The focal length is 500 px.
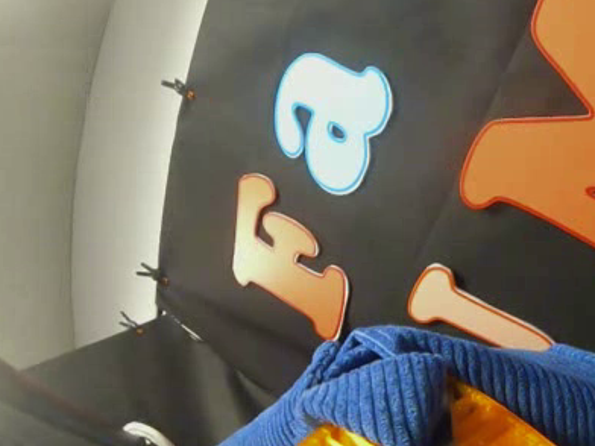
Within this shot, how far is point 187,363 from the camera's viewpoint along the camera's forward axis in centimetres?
123.3

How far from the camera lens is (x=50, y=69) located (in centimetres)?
132.5

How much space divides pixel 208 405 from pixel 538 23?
44.87 inches

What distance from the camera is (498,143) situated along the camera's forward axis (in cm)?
59.3

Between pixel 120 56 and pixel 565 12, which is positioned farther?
pixel 120 56

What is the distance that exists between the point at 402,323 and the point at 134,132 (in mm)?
909

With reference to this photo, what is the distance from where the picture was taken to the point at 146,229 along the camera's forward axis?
132.4 centimetres

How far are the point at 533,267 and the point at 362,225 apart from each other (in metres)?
0.292

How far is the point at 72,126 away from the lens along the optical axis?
148.5cm

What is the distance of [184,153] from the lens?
1.108m

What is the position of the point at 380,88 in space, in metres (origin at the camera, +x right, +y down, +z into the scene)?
(0.121, -0.229, 0.700)

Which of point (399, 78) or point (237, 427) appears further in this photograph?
point (237, 427)

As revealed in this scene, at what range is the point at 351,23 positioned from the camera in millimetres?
698

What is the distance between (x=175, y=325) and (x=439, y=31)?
1123mm

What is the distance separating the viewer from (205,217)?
110.8 centimetres

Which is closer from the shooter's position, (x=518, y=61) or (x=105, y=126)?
(x=518, y=61)

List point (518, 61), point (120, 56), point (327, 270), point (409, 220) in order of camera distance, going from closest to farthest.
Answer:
point (518, 61)
point (409, 220)
point (327, 270)
point (120, 56)

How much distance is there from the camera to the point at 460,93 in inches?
24.04

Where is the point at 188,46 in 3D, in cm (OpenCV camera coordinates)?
(-27.2, -45.3, 105.3)

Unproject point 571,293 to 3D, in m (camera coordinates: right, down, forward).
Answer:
(0.367, 0.121, 0.585)

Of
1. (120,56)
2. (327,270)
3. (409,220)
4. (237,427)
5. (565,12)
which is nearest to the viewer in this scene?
(565,12)

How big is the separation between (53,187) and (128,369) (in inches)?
31.20

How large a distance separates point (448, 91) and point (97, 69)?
1.161 meters
